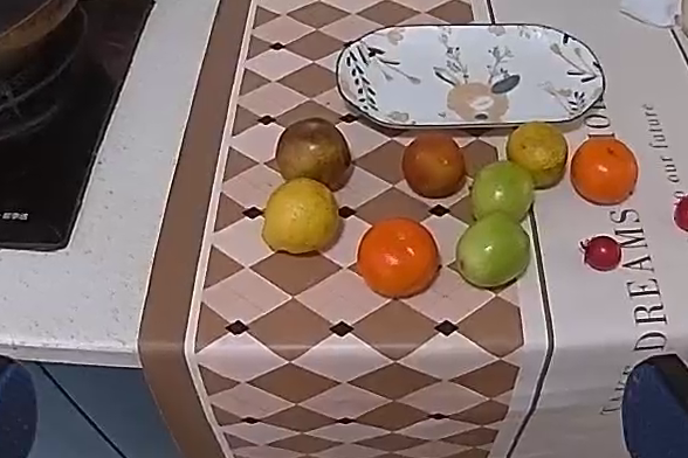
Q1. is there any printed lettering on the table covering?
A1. Yes, there are words printed on its right side.

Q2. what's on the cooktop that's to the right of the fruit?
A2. The cooktop is on the left; a pan is on it.

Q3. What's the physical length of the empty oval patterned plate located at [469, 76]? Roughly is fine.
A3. close to 280 mm

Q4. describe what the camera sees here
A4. A countertop with a patterned covering holds assorted round fruits and a floral dish, with a black cooktop off to the left.

